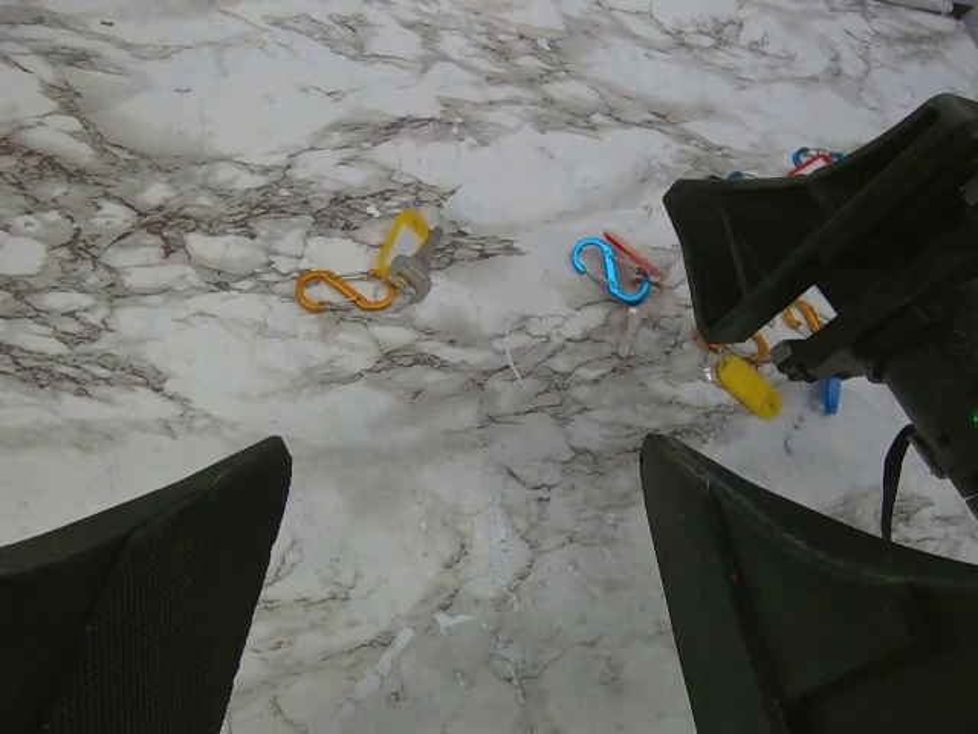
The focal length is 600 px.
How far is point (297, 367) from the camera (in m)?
0.298
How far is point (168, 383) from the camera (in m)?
0.278
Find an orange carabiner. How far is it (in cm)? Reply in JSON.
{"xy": [310, 276], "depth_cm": 31.2}
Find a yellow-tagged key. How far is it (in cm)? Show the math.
Location: (758, 396)
Endpoints: (720, 361), (778, 413)
Apparent size = √((778 - 720)² + (413 - 361)²) = 78 px
Real size ≈ 4.9 cm
Distance = focal length · real size / apparent size = 600 · 4.9 / 78 = 37.7 cm
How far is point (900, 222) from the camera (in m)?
0.169
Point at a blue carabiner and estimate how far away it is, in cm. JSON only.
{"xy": [616, 291], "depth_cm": 37.0}
